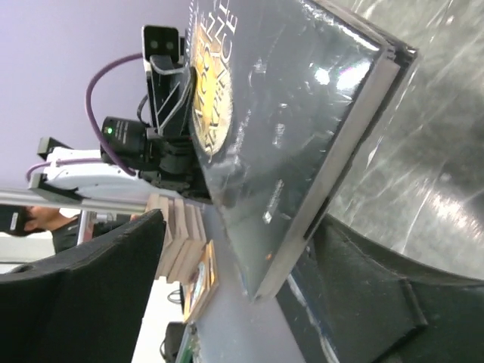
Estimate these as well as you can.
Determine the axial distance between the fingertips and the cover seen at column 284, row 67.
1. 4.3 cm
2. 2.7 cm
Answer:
2
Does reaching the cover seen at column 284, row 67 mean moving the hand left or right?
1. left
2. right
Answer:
2
